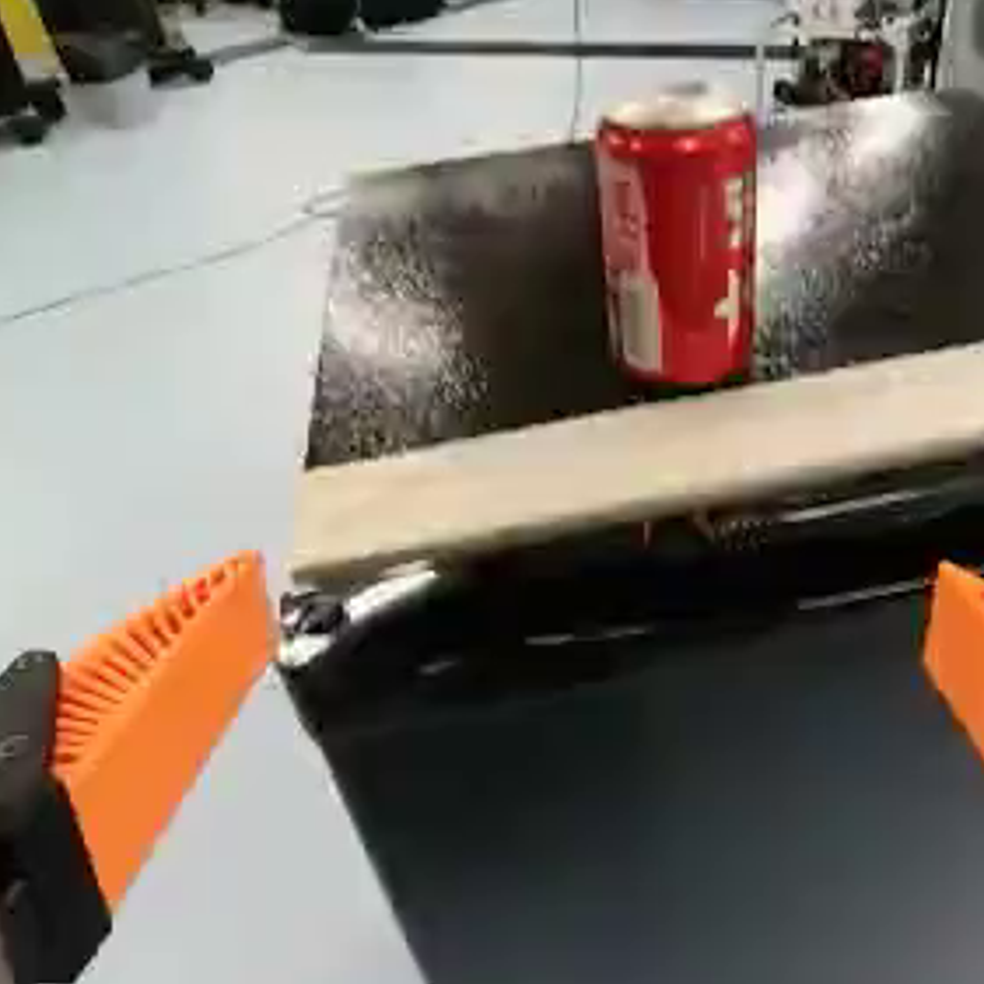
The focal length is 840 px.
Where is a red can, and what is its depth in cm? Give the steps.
Location: (674, 239)
Edges: (671, 97), (695, 387)
Apparent size = sqrt((695 - 671)^2 + (387 - 97)^2) = 291 px
Real size: about 11.1 cm
Distance = focal length * real size / apparent size = 840 * 11.1 / 291 = 32.0 cm
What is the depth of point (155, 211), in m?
2.817
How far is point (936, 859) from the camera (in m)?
0.384
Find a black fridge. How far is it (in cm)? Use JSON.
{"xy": [758, 915], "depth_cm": 37.6}
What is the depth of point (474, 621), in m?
0.266
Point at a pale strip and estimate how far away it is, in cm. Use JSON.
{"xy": [856, 435], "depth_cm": 29.9}
